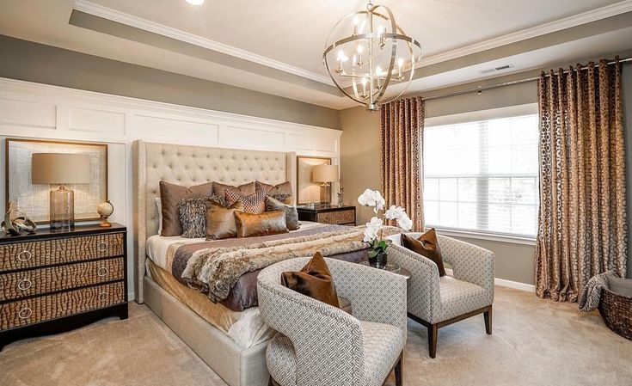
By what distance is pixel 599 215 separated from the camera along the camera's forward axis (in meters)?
3.31

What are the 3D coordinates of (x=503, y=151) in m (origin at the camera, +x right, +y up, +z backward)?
(2.29, 0.50, -4.08)

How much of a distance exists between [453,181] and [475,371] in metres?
2.80

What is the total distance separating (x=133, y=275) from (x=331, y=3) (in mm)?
3267

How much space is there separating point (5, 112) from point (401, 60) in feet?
10.9

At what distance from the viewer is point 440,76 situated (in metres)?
4.06

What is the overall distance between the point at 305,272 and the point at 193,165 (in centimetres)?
257

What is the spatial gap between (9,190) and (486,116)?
4.99 meters

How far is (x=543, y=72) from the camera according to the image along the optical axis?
11.8 ft

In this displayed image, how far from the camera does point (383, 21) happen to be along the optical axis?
3016 mm

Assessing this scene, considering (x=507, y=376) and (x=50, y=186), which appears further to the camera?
(x=50, y=186)

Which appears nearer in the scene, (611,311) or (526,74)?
(611,311)

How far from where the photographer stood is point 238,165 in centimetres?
430

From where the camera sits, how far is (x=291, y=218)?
365 cm

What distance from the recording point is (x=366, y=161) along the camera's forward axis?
5.45m

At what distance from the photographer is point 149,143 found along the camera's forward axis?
3.54m

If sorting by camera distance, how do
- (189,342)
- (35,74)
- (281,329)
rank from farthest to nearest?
1. (35,74)
2. (189,342)
3. (281,329)

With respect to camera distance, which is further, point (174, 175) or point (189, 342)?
point (174, 175)

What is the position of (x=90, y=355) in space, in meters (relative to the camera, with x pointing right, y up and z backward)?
(-1.64, -1.19, -2.44)

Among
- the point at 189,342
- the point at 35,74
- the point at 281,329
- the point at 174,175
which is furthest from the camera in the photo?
the point at 174,175

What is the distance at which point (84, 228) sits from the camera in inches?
120

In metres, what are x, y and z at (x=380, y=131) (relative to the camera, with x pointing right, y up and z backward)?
(1.00, 0.96, -5.17)

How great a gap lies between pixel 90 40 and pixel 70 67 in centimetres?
42
